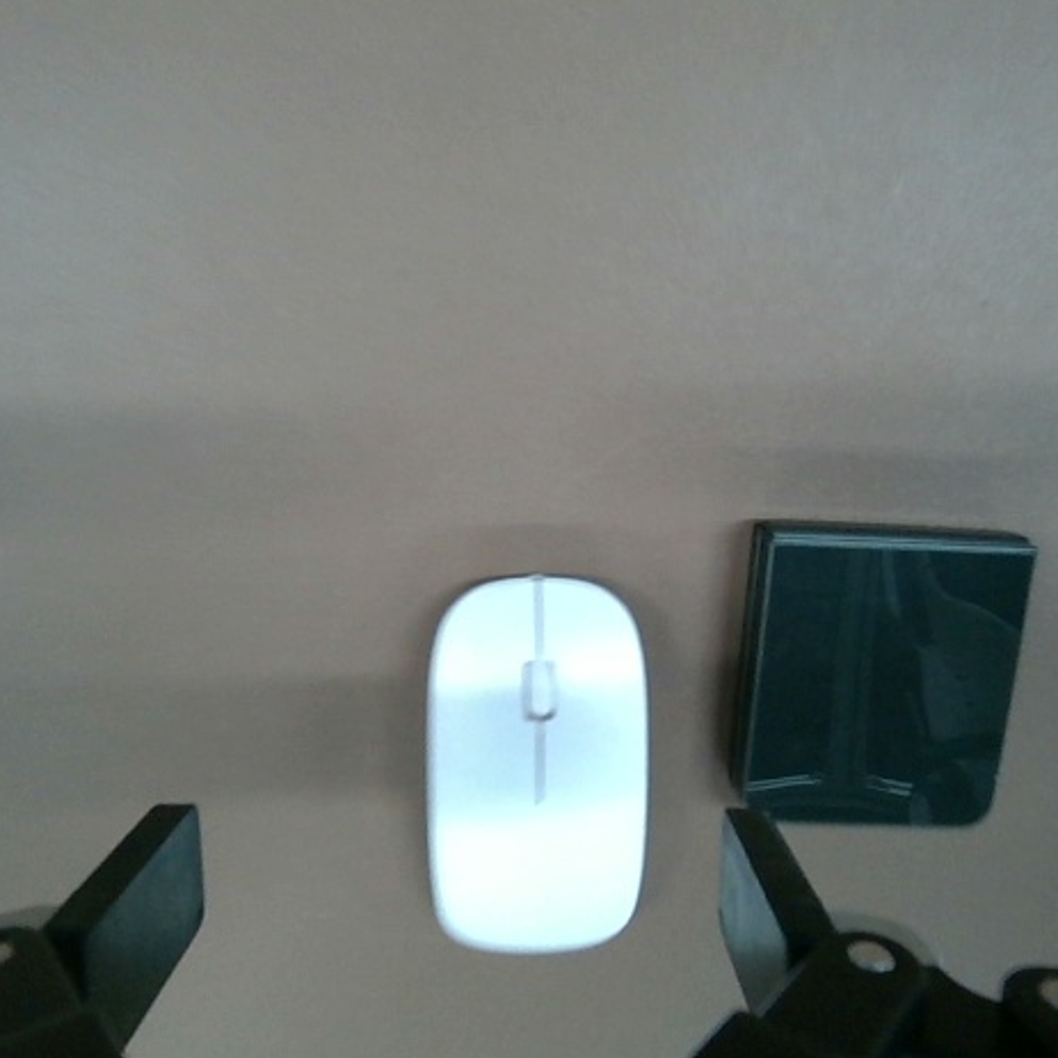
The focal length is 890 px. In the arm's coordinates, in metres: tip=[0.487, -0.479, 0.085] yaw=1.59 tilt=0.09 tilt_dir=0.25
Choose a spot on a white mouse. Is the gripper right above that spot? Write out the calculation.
White mouse: at (538, 759)
Where the gripper would land: (471, 725)
Error right in the image ≈ 0.017 m
Error up in the image ≈ -0.009 m
Image right, in the arm's axes = (cos(yaw), sin(yaw)) = (cos(1.59), sin(1.59)) = (-0.019, 1.000)
Image up, in the arm's axes = (-sin(yaw), cos(yaw)) = (-1.000, -0.019)
Move = error right * image right + error up * image up = 0.017 * (-0.019, 1.000) + (-0.009) * (-1.000, -0.019) = (0.009, 0.017) m
Target = tip + move = (0.487, -0.479) + (0.009, 0.017) = (0.496, -0.462) m
Length of the move = sqrt(0.009^2 + 0.017^2) = 0.019 m
Lined up (within 0.02 m)? 0.019 < 0.02, so yes
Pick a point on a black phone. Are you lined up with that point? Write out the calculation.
Black phone: at (885, 672)
Where the gripper would land: (471, 725)
Error right in the image ≈ 0.108 m
Error up in the image ≈ 0.010 m
Image right, in the arm's axes = (cos(yaw), sin(yaw)) = (cos(1.59), sin(1.59)) = (-0.019, 1.000)
Image up, in the arm's axes = (-sin(yaw), cos(yaw)) = (-1.000, -0.019)
Move = error right * image right + error up * image up = 0.108 * (-0.019, 1.000) + 0.010 * (-1.000, -0.019) = (-0.012, 0.108) m
Target = tip + move = (0.487, -0.479) + (-0.012, 0.108) = (0.475, -0.371) m
Length of the move = sqrt((-0.012)^2 + 0.108^2) = 0.109 m
Lined up (within 0.02 m)? 0.109 >= 0.02, so no
